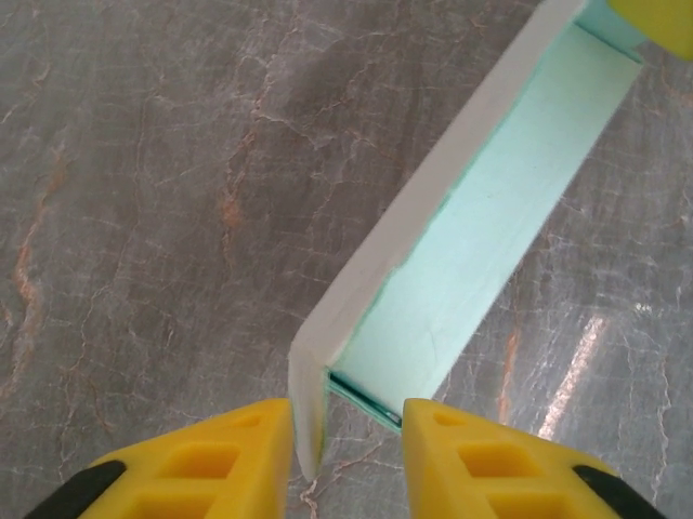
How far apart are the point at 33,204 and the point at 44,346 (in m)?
0.079

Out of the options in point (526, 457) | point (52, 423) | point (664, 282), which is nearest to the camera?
point (526, 457)

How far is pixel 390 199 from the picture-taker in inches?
9.46

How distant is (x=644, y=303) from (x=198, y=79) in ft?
0.934

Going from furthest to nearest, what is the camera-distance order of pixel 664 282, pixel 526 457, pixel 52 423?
pixel 664 282, pixel 52 423, pixel 526 457

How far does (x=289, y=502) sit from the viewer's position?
0.676 feet

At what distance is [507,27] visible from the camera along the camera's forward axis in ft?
0.874

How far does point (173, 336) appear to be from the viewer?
0.221 metres

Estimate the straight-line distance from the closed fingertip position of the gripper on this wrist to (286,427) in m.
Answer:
0.015

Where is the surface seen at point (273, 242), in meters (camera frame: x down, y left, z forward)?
(-0.010, 0.037, 0.233)

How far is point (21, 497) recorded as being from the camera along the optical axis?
0.203 meters

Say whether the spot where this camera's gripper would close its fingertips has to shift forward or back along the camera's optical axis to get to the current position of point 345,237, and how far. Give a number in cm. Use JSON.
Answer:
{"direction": "forward", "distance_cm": 14.1}

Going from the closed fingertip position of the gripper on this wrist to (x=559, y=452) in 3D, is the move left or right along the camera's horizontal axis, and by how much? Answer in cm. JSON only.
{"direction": "right", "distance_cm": 3.4}

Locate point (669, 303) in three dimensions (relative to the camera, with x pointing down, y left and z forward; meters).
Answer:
(0.024, -0.181, 0.232)

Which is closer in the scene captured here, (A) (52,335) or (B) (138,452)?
(B) (138,452)

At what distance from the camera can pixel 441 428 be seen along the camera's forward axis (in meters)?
0.075

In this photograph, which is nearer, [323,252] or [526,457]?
[526,457]

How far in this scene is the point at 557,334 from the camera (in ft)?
0.745

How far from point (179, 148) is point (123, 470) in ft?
0.698

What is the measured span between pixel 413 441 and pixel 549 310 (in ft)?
0.583

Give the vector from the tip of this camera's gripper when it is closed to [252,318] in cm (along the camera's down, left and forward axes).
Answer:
(-0.4, 4.8, 13.0)

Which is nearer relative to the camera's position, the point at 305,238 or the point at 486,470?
the point at 486,470

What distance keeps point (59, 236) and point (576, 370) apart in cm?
28.7

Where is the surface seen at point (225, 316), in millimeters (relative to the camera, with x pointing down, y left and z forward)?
(29, 61, 224)

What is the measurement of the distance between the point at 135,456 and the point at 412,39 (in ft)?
0.883

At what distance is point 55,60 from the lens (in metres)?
0.252

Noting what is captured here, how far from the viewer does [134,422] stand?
0.211 metres
